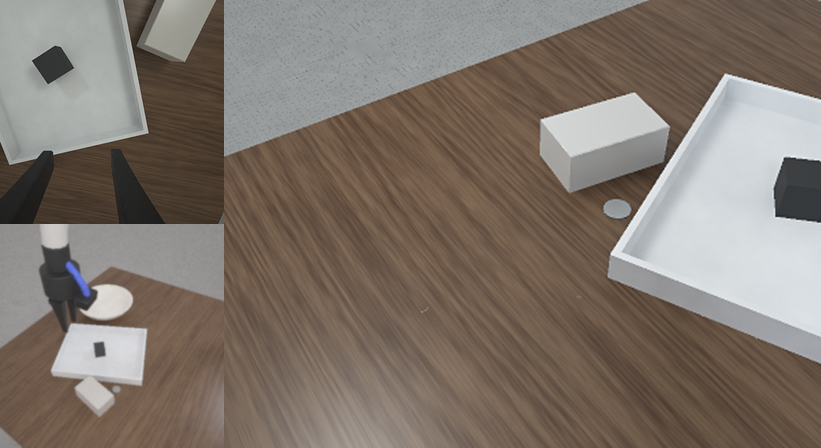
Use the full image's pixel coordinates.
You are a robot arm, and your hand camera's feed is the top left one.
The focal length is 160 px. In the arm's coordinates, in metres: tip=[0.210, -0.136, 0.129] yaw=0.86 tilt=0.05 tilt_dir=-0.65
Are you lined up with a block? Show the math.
Block: pixel (53, 64)
Going straight down, the gripper lands at: (89, 103)
Offset right in the image ~ -0.038 m
Offset up in the image ~ 0.056 m
Image right, in the arm's axes = (cos(yaw), sin(yaw)) = (cos(0.86), sin(0.86)) = (0.652, 0.758)
Image up, in the arm's axes = (-sin(yaw), cos(yaw)) = (-0.758, 0.652)
Move = offset right * image right + offset up * image up = -0.038 * (0.652, 0.758) + 0.056 * (-0.758, 0.652) = (-0.067, 0.008) m
New position = tip + move = (0.210, -0.136) + (-0.067, 0.008) = (0.143, -0.128) m
Length of the move = sqrt((-0.067)**2 + 0.008**2) = 0.067 m
Lined up (within 0.02 m)? 0.067 >= 0.02, so no
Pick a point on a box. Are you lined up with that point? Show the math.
Box: pixel (179, 13)
Going straight down, the gripper lands at: (89, 103)
Offset right in the image ~ 0.100 m
Offset up in the image ~ 0.106 m
Image right, in the arm's axes = (cos(yaw), sin(yaw)) = (cos(0.86), sin(0.86)) = (0.652, 0.758)
Image up, in the arm's axes = (-sin(yaw), cos(yaw)) = (-0.758, 0.652)
Move = offset right * image right + offset up * image up = 0.100 * (0.652, 0.758) + 0.106 * (-0.758, 0.652) = (-0.015, 0.145) m
New position = tip + move = (0.210, -0.136) + (-0.015, 0.145) = (0.195, 0.009) m
Length of the move = sqrt((-0.015)**2 + 0.145**2) = 0.146 m
Lined up (within 0.02 m)? 0.146 >= 0.02, so no
